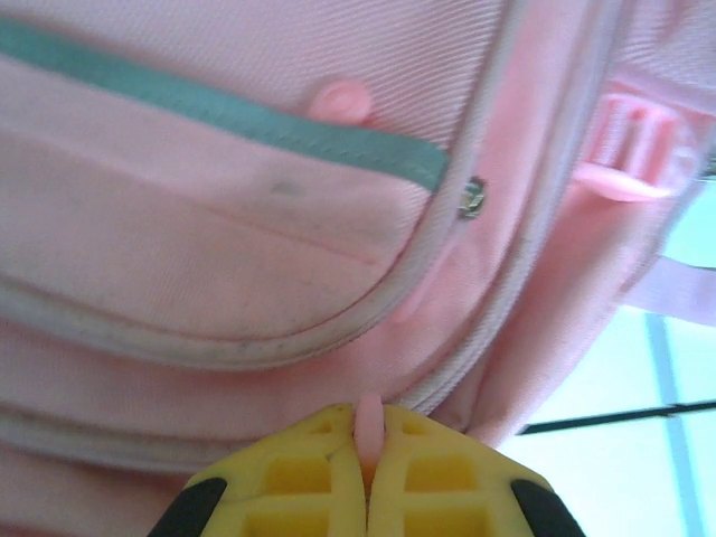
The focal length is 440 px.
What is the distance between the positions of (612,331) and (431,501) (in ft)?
0.51

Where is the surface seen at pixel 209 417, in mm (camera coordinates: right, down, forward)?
(-42, 42, 125)

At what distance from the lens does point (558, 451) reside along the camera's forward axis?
0.17m

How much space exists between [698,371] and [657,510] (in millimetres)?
59

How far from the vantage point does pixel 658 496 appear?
0.18m

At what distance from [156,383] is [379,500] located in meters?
0.09

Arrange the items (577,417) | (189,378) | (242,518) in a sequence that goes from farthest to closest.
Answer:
(577,417) → (189,378) → (242,518)

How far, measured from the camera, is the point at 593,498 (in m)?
0.17

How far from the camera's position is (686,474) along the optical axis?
0.18 meters

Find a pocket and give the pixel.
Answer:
(224, 257)

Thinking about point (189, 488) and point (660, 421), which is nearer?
point (189, 488)

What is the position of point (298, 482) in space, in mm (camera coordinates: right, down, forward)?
(-10, 35, 73)

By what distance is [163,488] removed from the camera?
129 mm

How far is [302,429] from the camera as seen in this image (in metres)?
0.08

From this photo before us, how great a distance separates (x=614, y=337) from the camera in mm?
181

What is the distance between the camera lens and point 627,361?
0.594ft

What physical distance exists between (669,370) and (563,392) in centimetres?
4.8

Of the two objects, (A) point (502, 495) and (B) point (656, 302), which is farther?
(B) point (656, 302)
